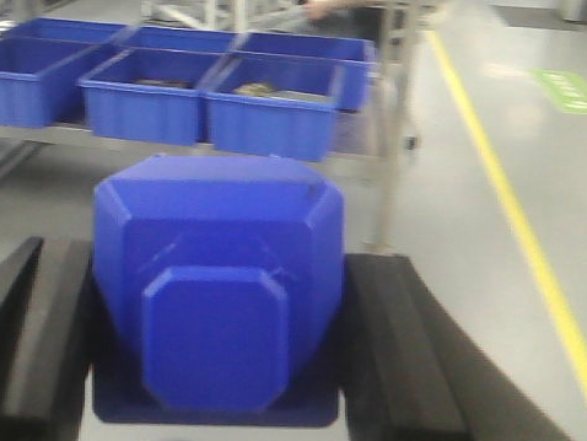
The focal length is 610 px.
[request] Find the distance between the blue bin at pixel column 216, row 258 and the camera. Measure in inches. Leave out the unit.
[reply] 3.7
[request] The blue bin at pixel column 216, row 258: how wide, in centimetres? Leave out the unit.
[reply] 4.1
